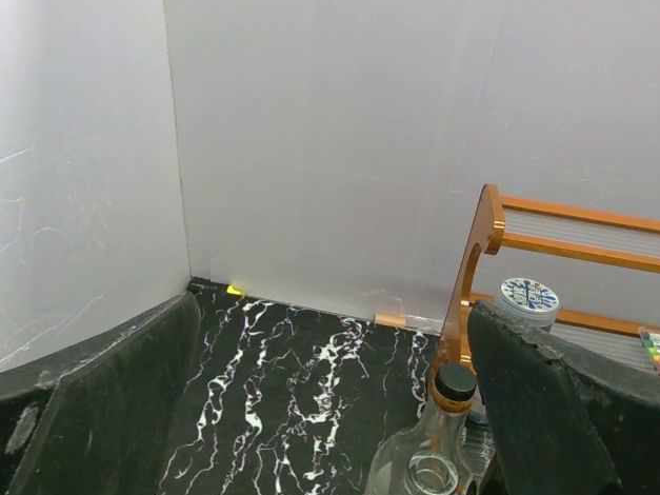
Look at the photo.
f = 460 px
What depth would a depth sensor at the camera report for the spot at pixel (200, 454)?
52.1 cm
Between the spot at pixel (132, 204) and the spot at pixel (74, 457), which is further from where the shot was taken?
the spot at pixel (132, 204)
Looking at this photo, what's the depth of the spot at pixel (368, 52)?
58.1 cm
